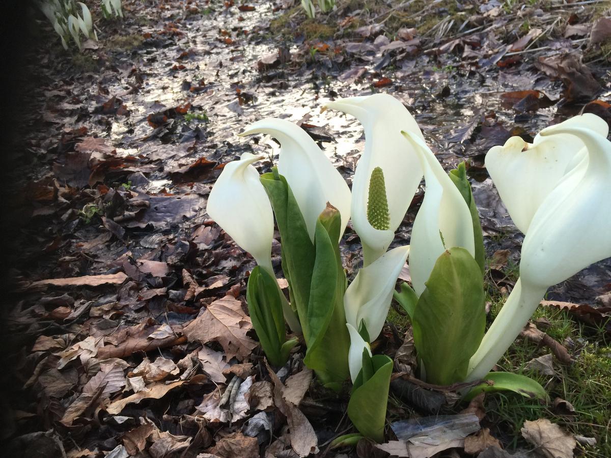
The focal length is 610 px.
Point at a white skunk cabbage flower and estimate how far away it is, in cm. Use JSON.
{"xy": [382, 169], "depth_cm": 46.8}
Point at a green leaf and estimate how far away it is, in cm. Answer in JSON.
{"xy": [314, 281], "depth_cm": 45.5}
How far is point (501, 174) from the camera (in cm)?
47.3
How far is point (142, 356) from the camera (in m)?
0.660
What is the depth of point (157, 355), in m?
0.660
